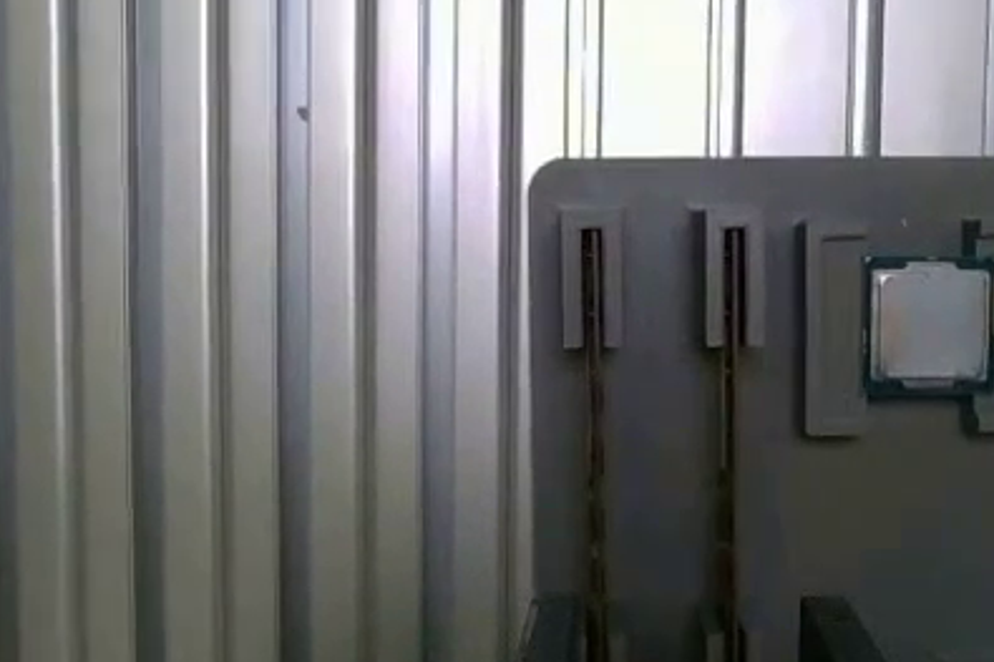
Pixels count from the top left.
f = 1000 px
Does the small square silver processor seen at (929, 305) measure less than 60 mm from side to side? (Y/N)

Y.

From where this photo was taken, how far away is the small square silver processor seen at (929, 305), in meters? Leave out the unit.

0.262

